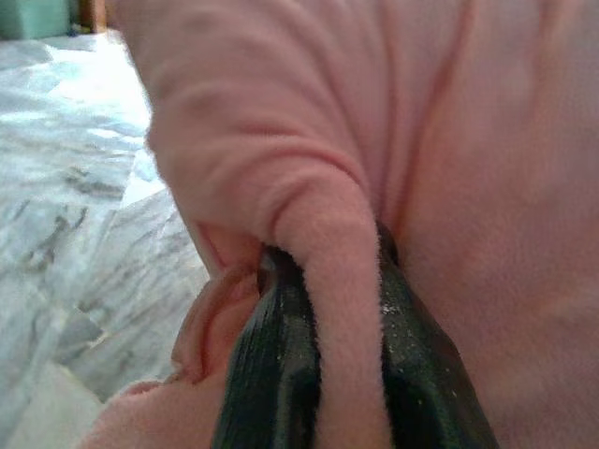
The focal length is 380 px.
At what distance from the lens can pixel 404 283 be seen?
6.5 cm

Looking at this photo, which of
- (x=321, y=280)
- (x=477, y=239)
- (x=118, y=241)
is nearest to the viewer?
(x=321, y=280)

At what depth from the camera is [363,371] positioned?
2.17 inches

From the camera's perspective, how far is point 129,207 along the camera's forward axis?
1103mm

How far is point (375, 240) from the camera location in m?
0.07

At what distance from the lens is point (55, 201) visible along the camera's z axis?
1.05 meters

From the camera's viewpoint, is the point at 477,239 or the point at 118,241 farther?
the point at 118,241

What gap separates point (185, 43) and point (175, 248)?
98.6 cm

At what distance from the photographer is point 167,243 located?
1035 mm

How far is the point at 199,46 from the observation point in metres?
0.10

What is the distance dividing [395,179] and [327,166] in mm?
31

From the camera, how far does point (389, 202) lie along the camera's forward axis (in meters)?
0.10

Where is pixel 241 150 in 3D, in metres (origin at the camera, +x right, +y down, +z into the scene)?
(-0.013, -0.016, 0.081)

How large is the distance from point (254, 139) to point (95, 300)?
917mm

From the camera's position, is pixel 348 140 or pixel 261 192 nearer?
pixel 261 192

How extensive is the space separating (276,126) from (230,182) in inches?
0.64

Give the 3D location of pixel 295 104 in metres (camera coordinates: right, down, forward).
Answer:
(-0.002, -0.028, 0.089)

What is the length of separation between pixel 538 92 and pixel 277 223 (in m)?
0.08

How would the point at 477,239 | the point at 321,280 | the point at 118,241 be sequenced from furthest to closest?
the point at 118,241 > the point at 477,239 > the point at 321,280

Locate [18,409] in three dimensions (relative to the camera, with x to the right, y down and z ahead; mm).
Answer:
(-494, 320, 672)

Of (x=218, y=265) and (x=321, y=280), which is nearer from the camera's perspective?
(x=321, y=280)

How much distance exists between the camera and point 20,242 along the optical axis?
924mm

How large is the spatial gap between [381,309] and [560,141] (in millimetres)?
67
